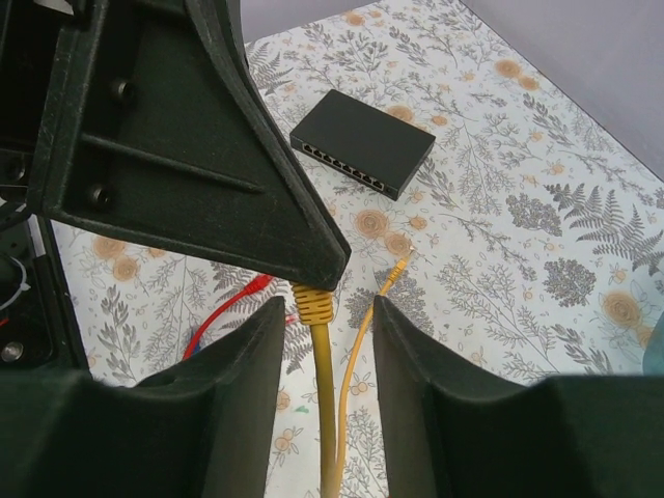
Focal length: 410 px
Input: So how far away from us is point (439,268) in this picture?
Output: 18.0 inches
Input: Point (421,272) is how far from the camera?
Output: 17.9 inches
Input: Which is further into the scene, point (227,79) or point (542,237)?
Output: point (542,237)
